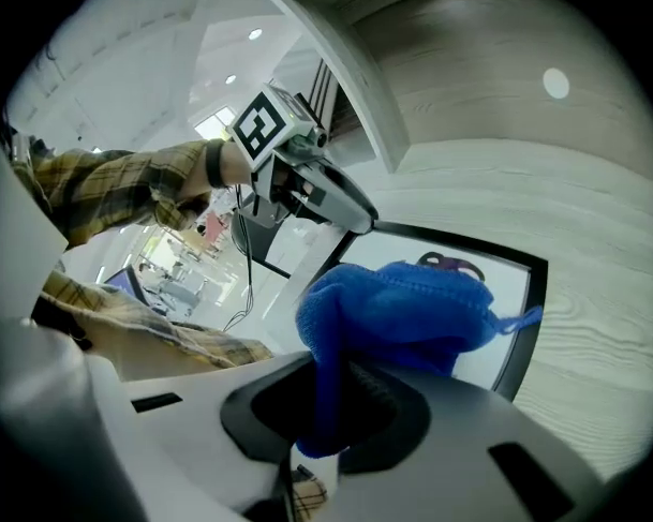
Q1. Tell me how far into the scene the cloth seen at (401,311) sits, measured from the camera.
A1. Somewhere near 8cm.

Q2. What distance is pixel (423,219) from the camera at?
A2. It's 17cm away.

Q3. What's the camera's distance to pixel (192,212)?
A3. Estimated at 17cm.

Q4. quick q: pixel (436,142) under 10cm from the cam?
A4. no

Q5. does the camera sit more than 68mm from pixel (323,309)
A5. yes

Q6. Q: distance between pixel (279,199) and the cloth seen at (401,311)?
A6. roughly 18cm

